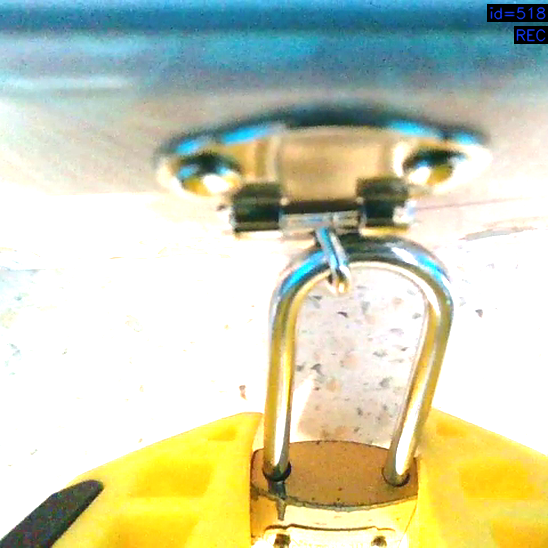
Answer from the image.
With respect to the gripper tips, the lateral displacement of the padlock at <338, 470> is 0.1 cm right.
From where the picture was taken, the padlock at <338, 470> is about 7.8 cm away.
